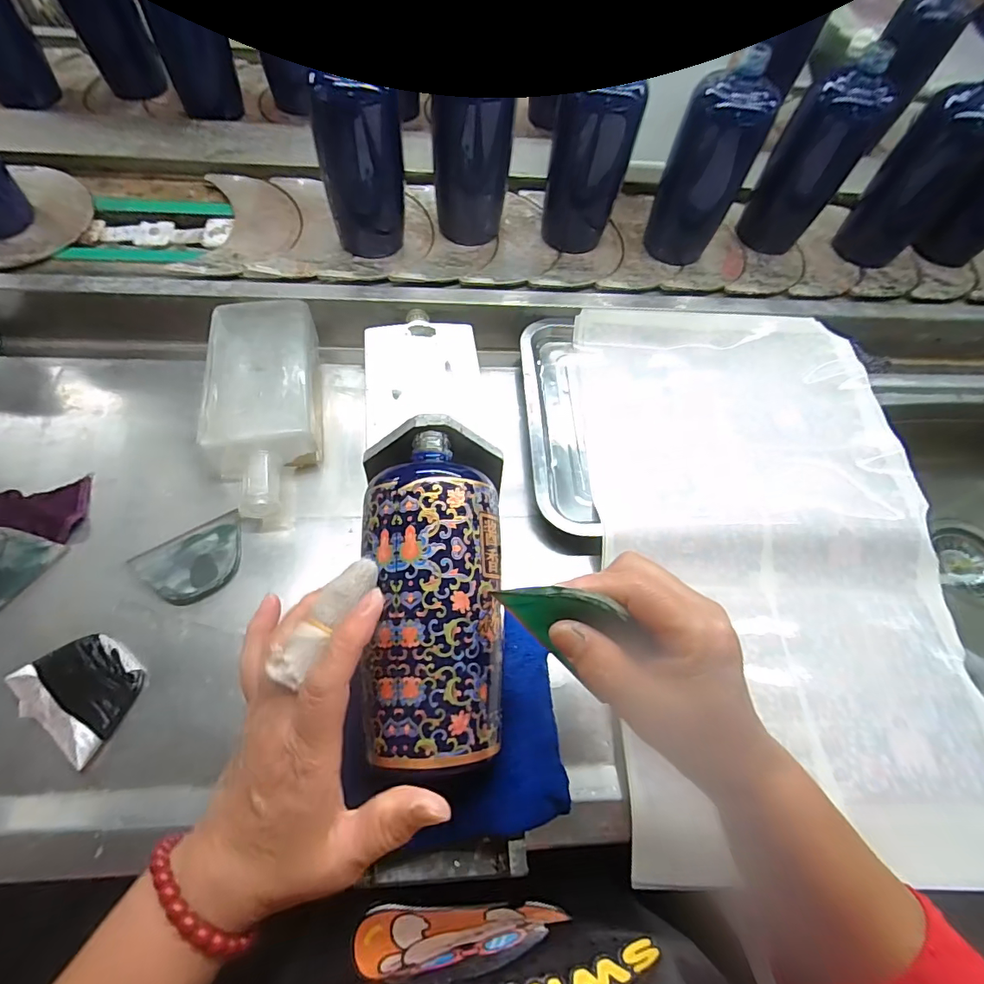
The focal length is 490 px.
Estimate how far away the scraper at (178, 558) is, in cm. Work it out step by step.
Endpoints: (131, 572), (241, 518)
True size ≈ 9.6 cm
Size in the image = √((241 − 131)² + (572 − 518)²) = 123 px
Depth = focal length × true size / size in the image = 490 × 9.6 / 123 = 38.2 cm
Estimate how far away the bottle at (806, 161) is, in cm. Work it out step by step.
Endpoints: (890, 46), (745, 247)
True size ≈ 27.8 cm
Size in the image = √((890 − 745)² + (247 − 46)²) = 248 px
Depth = focal length × true size / size in the image = 490 × 27.8 / 248 = 54.9 cm
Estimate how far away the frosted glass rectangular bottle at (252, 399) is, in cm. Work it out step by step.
Endpoints: (263, 301), (263, 525)
True size ≈ 20.2 cm
Size in the image = 525 − 301 = 224 px
Depth = focal length × true size / size in the image = 490 × 20.2 / 224 = 44.2 cm
